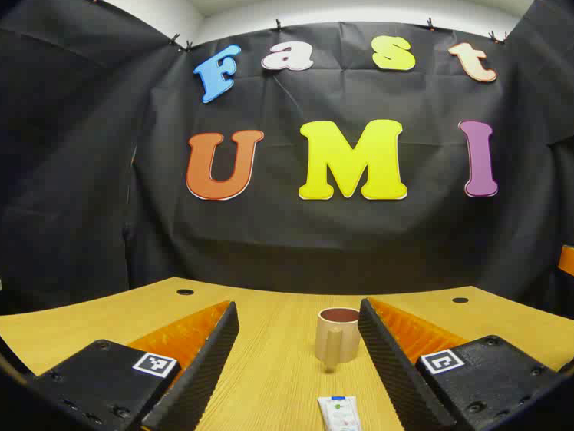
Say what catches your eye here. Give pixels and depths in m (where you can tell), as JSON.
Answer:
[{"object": "beige cup", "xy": [338, 336], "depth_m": 0.287}, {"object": "white toothpaste tube", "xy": [344, 429]}, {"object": "wooden desktop", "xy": [265, 389]}]

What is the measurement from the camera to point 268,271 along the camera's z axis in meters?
0.748

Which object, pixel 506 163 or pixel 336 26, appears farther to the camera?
pixel 336 26

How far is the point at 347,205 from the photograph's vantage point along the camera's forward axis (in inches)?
28.34

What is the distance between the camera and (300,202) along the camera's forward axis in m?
0.750

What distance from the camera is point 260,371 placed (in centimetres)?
29.7

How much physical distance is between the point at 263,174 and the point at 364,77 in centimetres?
55.8

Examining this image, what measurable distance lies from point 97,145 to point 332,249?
0.885 m

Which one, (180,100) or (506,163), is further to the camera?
(180,100)

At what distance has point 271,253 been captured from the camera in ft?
2.459

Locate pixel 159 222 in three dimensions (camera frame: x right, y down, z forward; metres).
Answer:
(-0.465, 0.034, 0.809)

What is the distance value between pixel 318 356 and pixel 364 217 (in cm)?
48.4

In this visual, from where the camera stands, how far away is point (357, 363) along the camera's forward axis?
0.312 metres

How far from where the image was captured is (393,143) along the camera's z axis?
2.298ft

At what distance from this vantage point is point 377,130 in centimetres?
71.9

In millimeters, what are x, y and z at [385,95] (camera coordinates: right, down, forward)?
(347, -481, 724)

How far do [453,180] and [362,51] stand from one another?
68.1 cm
